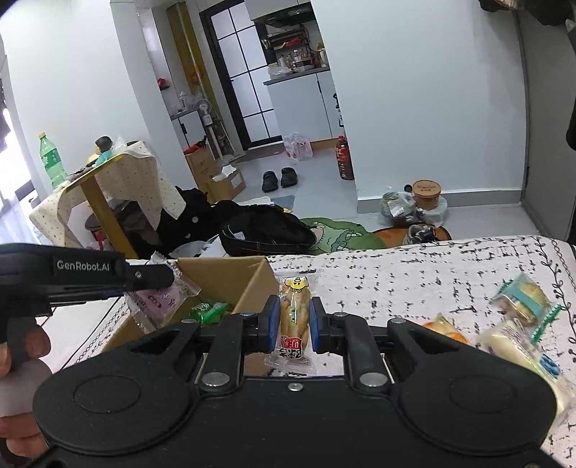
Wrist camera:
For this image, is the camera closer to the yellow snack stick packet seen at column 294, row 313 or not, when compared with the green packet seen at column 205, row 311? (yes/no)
yes
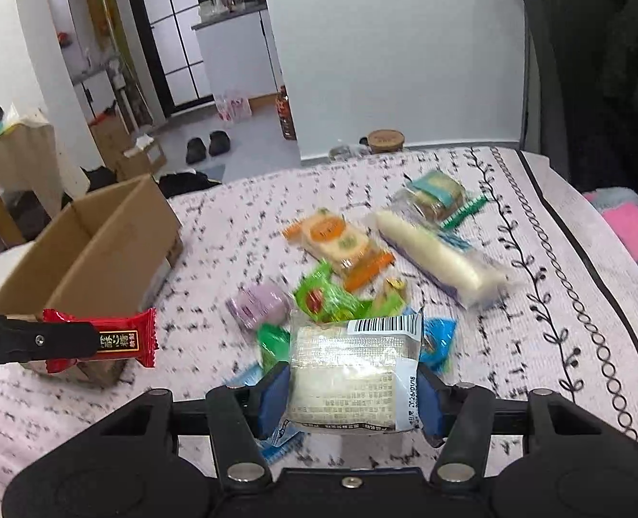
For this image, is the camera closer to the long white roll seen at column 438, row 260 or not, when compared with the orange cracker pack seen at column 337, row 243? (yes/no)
yes
